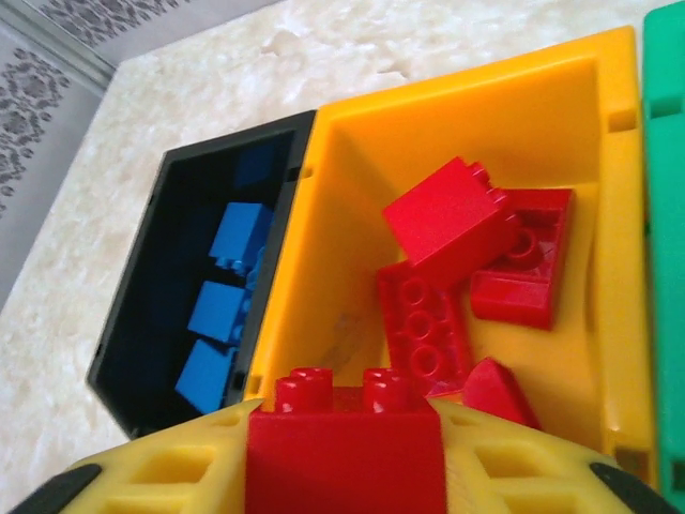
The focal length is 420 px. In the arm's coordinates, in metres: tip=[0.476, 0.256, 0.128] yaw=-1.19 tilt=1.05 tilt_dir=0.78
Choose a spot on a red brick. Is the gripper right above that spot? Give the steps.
Red brick: at (343, 444)
Going straight down, the gripper lands at: (345, 420)
Gap right in the image: about 0.014 m
Gap up in the image: about -0.007 m
Image right, in the arm's axes = (cos(yaw), sin(yaw)) = (cos(-1.19), sin(-1.19)) = (0.372, -0.928)
Image up, in the arm's axes = (-sin(yaw), cos(yaw)) = (0.928, 0.372)
Move = gap right * image right + gap up * image up = 0.014 * (0.372, -0.928) + (-0.007) * (0.928, 0.372) = (-0.001, -0.016) m
Target = tip + move = (0.476, 0.256) + (-0.001, -0.016) = (0.475, 0.240) m
Distance to move = sqrt((-0.001)^2 + (-0.016)^2) = 0.016 m
Lined up (within 0.02 m)? 0.016 < 0.02, so yes
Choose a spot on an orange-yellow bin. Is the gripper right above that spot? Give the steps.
Orange-yellow bin: at (320, 245)
Going straight down, the gripper lands at: (345, 420)
Gap right in the image: about -0.039 m
Gap up in the image: about 0.075 m
Image right, in the arm's axes = (cos(yaw), sin(yaw)) = (cos(-1.19), sin(-1.19)) = (0.372, -0.928)
Image up, in the arm's axes = (-sin(yaw), cos(yaw)) = (0.928, 0.372)
Move = gap right * image right + gap up * image up = -0.039 * (0.372, -0.928) + 0.075 * (0.928, 0.372) = (0.055, 0.064) m
Target = tip + move = (0.476, 0.256) + (0.055, 0.064) = (0.531, 0.320) m
Distance to move = sqrt(0.055^2 + 0.064^2) = 0.084 m
Lined up (within 0.02 m)? 0.084 >= 0.02, so no
